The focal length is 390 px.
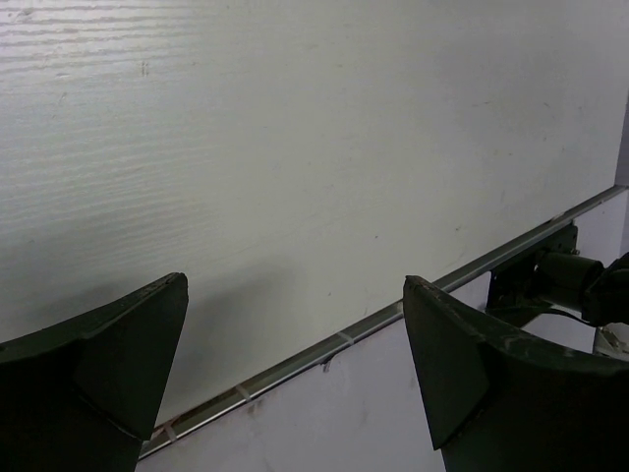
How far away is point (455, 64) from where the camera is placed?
1.044ft

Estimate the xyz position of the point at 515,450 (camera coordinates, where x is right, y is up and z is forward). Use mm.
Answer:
(38, -38, 69)

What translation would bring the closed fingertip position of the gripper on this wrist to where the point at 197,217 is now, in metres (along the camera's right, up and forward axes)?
(-0.058, 0.029, 0.071)

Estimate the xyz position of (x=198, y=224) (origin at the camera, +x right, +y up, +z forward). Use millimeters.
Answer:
(-63, 9, 222)

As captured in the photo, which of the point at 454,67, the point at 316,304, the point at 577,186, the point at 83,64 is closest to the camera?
the point at 83,64

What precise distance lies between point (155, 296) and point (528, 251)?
44.8 cm

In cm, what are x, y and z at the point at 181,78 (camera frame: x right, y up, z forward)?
(-6.5, 8.4, 20.0)

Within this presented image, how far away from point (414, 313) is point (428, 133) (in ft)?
0.741

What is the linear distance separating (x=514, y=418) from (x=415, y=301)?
6.5cm

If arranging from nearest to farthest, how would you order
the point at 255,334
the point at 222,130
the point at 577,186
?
1. the point at 222,130
2. the point at 255,334
3. the point at 577,186

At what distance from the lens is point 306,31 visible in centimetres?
23.4

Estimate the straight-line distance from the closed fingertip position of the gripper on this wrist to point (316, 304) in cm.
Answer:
14.3

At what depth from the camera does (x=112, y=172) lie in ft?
0.625

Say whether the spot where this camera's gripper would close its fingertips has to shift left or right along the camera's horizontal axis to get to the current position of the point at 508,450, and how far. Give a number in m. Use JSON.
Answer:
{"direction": "right", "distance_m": 0.043}

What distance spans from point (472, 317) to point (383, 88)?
0.733ft

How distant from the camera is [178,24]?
0.193 m

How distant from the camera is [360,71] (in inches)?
10.38

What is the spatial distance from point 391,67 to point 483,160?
0.150 meters

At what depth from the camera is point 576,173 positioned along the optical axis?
498 millimetres

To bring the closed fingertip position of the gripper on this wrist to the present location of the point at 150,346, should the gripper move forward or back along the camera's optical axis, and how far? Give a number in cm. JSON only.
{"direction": "back", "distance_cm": 3.2}

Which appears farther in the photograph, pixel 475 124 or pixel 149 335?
pixel 475 124

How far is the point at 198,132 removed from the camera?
8.28 inches

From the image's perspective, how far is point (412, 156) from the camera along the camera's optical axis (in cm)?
31.2

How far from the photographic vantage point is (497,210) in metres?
0.408

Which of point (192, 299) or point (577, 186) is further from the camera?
point (577, 186)

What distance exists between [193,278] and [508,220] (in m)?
0.354

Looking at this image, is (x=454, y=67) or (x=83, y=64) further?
(x=454, y=67)
